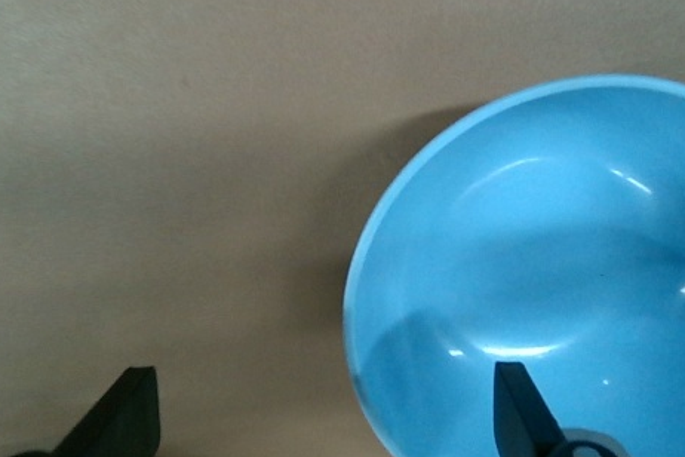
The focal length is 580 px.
(1) gripper has to go left to reach the blue bowl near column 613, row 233?
Solution: no
(2) If the end effector travels 20 mm straight along where it's pointed, does it stop short of the blue bowl?
Solution: yes
